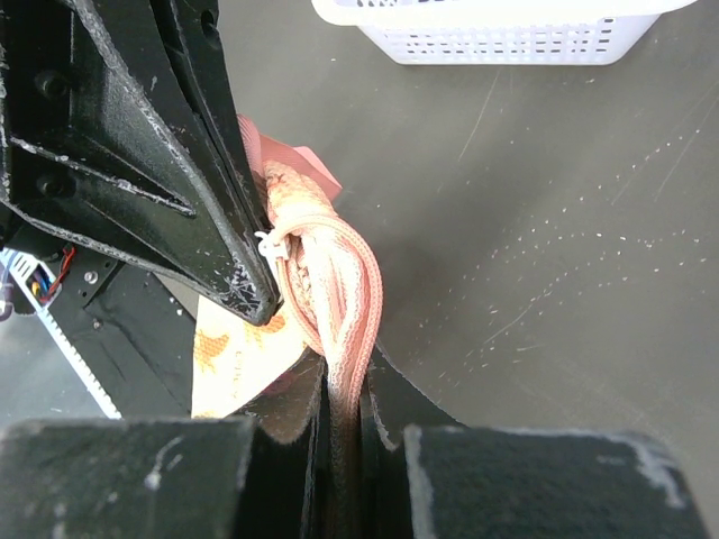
(1) Is point (x=55, y=39) more in the foreground than point (x=603, y=299)? (Y/N)
Solution: Y.
(2) Work out whether point (x=331, y=238) or point (x=296, y=120) is the more distant one.
Solution: Point (x=296, y=120).
(3) I want the one farther from the camera, point (x=119, y=160) or point (x=633, y=350).
Solution: Point (x=633, y=350).
(4) depth from camera for point (x=637, y=18)
[cm] Round it.
Solution: ~27 cm.
(5) distance from point (x=296, y=120) to point (x=637, y=18)? [cm] Round it.
Solution: ~29 cm.
